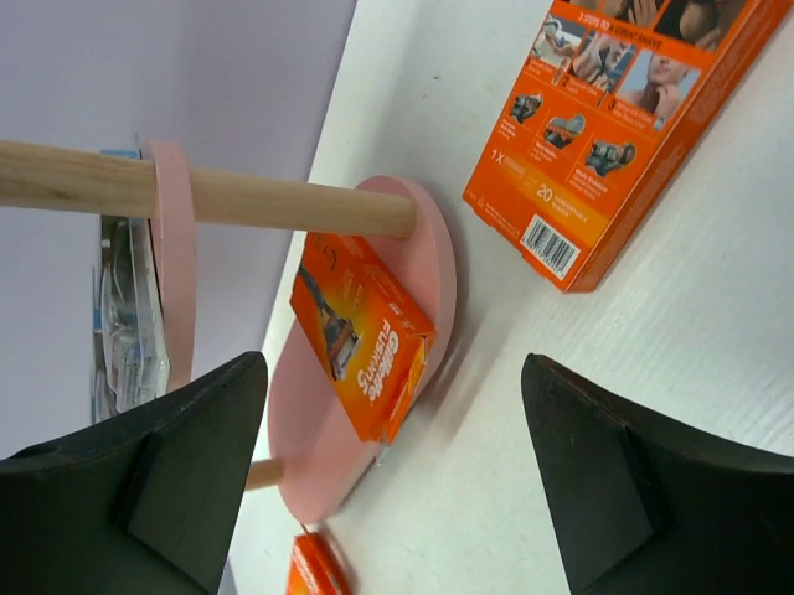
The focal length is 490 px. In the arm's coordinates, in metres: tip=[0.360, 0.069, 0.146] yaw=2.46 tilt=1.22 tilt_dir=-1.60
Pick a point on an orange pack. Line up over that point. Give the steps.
Orange pack: pixel (624, 81)
Where the gripper would land: (658, 332)
Gap right in the image ≈ -0.003 m
Gap up in the image ≈ 0.112 m
Image right, in the arm's axes = (cos(yaw), sin(yaw)) = (cos(2.46), sin(2.46)) = (-0.777, 0.630)
Image up, in the arm's axes = (-sin(yaw), cos(yaw)) = (-0.630, -0.777)
Move = gap right × image right + gap up × image up = -0.003 × (-0.777, 0.630) + 0.112 × (-0.630, -0.777) = (-0.068, -0.089) m
New position = tip + move = (0.360, 0.069) + (-0.068, -0.089) = (0.292, -0.020) m
Length of the move = √((-0.068)² + (-0.089)²) = 0.112 m
Already lined up (within 0.02 m)? 0.112 ≥ 0.02, so no
